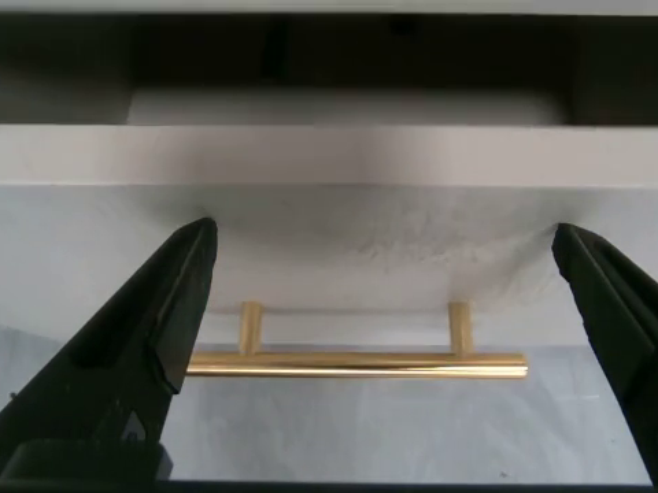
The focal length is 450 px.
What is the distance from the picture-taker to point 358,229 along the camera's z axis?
0.446ft

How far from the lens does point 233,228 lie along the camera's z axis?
139 mm

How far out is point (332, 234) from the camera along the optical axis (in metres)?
0.140

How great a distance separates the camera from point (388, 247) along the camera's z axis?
0.482 feet

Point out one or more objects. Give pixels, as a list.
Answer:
- crosswise handle (357, 363)
